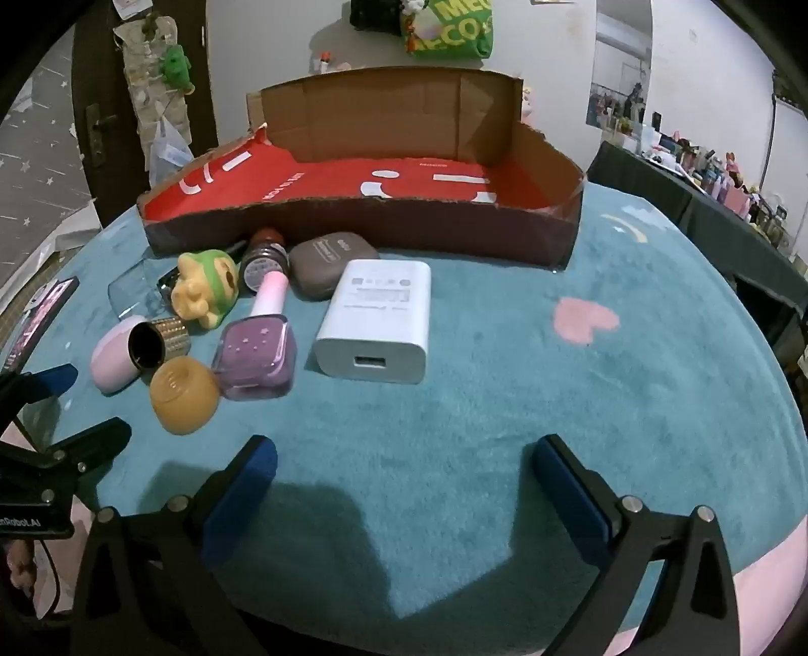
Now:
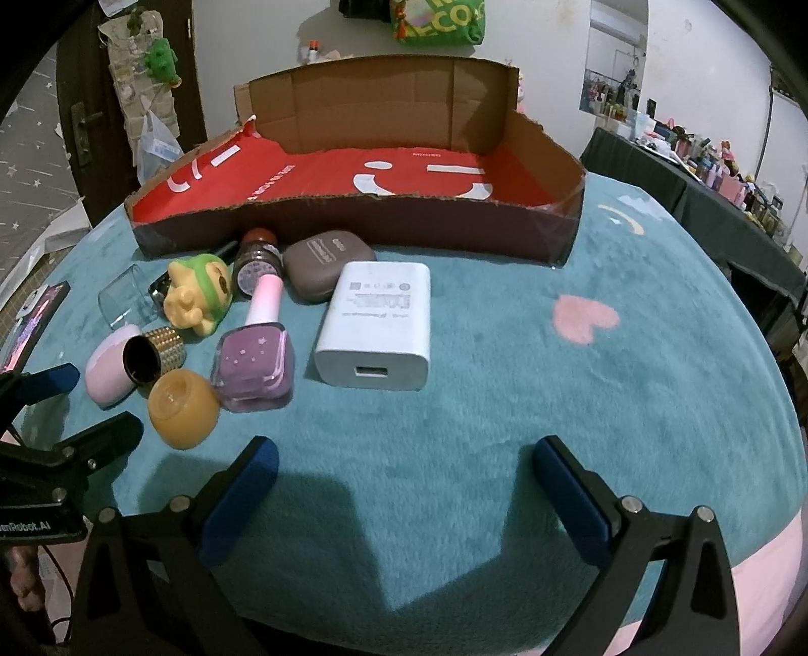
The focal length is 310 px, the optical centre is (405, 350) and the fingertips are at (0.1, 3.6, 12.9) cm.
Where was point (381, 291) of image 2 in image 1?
[382, 287]
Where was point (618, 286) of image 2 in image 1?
[620, 292]
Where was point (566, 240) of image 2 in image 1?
[567, 245]
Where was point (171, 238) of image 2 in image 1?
[182, 238]
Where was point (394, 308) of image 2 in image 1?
[394, 302]
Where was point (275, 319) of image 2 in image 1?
[279, 312]
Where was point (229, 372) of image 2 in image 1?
[231, 360]
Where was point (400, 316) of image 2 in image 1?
[399, 309]
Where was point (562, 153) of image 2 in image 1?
[562, 158]
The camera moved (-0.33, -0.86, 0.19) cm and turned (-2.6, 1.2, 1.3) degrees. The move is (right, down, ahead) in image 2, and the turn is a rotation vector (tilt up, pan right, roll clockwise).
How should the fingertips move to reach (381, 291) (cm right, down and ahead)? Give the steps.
Same point in image 1: (382, 287)
Lens distortion: small
Corrected for the turn = (382, 287) rotated by (2.6, -1.2, -1.3) degrees = (374, 273)
Disparity in y = 273 - 291 = -18 px
Pixels from centre = 273 - 350 = -77 px
Depth = (focal length * move down - pixels from centre * move ahead) / disparity = (310 * (-0.86) - (-77) * 0.19) / (-18) = (-266.6 - (-14.63)) / (-18) = -251.97 / (-18) = 14.0 cm
Right of the camera = (x - centre x) * depth / focal length = (381 - 405) * 14.0 / 310 = -1.1 cm
Down from the camera = (y - centre y) * depth / focal length = (291 - 350) * 14.0 / 310 = -2.7 cm
From the fingertips = (right, down, depth) - fingertips = (-1.1, -2.7, 14.0) - (0.1, 3.6, 12.9) = (-1.2, -6.3, 1.1) cm
Between the fingers? no
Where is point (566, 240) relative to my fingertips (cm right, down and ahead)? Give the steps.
Same point in image 1: (567, 245)
Lens distortion: too large to triangulate
Estimated depth ~ 17.2 cm
Right of the camera ~ 10.5 cm
Down from the camera ~ -7.1 cm
From the fingertips = (right, down, depth) - fingertips = (10.5, -7.1, 17.2) - (0.1, 3.6, 12.9) = (10.4, -10.7, 4.3) cm
Between the fingers? no
